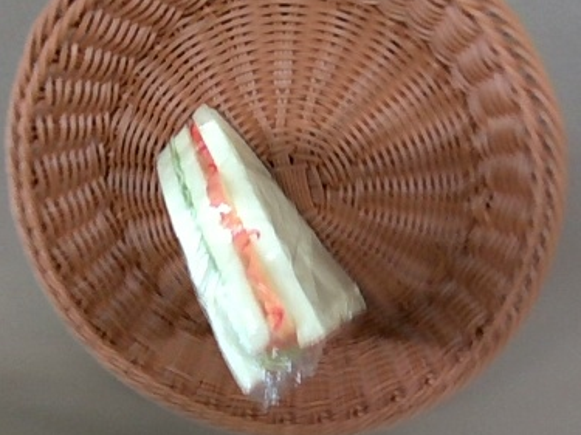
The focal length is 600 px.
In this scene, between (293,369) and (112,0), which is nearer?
(293,369)

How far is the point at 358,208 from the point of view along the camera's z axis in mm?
360

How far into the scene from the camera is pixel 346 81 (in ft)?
1.119

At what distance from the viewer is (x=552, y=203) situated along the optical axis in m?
0.300

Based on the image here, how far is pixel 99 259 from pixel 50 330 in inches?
3.35

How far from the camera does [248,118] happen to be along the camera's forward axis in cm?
35.3

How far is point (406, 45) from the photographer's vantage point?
33.5 cm

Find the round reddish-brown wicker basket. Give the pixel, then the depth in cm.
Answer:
(501, 102), 31.0 cm

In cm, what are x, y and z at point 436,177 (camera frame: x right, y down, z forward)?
(8.6, -2.3, 35.0)

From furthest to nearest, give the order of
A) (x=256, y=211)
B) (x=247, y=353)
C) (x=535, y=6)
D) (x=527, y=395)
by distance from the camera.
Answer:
(x=527, y=395) → (x=535, y=6) → (x=256, y=211) → (x=247, y=353)

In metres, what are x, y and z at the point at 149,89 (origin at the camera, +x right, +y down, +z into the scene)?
(-0.079, -0.072, 0.359)

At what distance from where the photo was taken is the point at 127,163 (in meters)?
0.370

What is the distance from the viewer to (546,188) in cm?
30.0

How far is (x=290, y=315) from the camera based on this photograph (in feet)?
0.884

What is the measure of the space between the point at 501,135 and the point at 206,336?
0.221 m

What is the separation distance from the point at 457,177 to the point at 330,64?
0.097 meters

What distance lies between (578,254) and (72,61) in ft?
1.019

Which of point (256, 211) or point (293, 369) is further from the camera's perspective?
point (256, 211)
